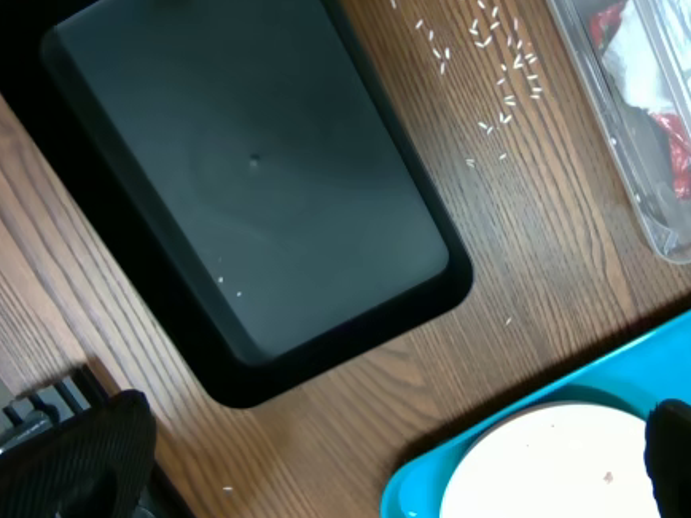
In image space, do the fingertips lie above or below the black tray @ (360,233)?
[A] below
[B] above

A

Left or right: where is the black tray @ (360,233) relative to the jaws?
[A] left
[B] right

A

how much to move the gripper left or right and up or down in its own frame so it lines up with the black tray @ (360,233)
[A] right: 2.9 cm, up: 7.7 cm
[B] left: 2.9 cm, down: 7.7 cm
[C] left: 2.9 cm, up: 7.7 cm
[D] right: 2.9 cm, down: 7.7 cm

B

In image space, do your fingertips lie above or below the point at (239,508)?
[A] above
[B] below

A

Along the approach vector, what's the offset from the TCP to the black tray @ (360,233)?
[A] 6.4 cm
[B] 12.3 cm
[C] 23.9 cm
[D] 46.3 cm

C

